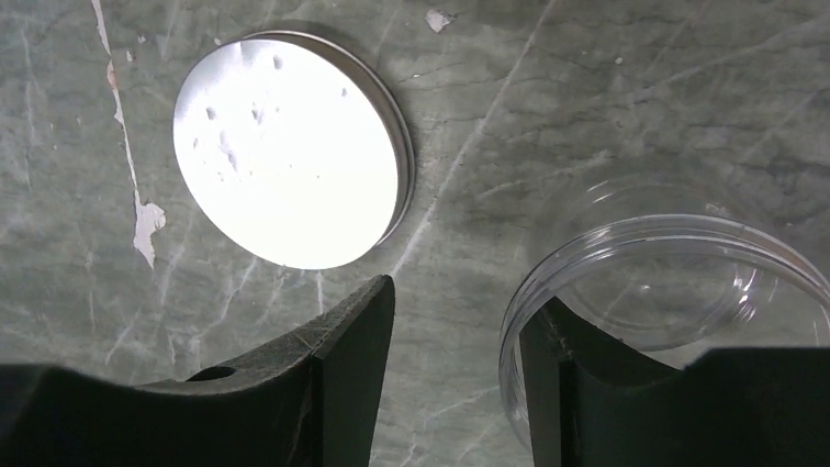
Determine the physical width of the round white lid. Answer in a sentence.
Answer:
The breadth of the round white lid is about 8.2 cm.
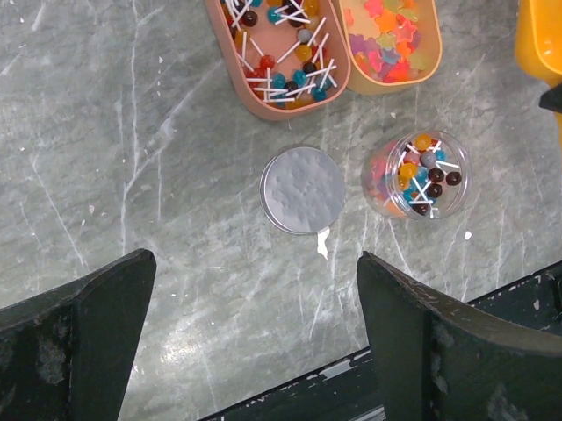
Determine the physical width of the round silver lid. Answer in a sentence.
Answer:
The breadth of the round silver lid is about 8.3 cm.
